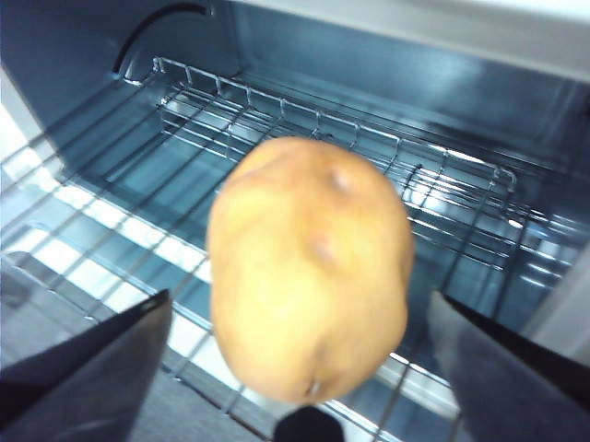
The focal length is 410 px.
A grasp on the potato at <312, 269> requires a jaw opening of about 6.0 centimeters.
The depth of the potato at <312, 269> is 10.9 centimeters.
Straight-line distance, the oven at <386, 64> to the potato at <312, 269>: 23.9 centimeters.
